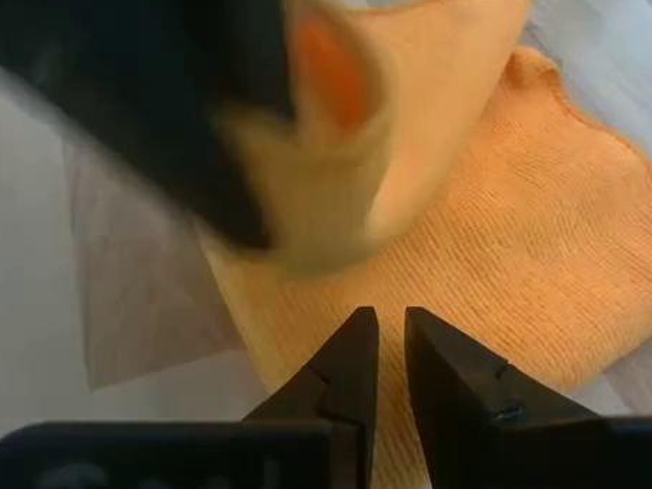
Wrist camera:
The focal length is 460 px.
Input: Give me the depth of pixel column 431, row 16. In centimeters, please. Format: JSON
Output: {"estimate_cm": 17.9}
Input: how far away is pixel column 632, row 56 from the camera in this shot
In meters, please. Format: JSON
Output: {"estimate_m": 0.225}
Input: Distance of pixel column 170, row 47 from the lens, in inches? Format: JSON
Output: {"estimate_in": 2.3}
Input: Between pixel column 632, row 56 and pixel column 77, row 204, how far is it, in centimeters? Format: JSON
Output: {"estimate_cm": 25.7}
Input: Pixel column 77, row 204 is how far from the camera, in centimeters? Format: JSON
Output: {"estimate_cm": 13.8}
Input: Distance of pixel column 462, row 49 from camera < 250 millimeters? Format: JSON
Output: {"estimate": true}
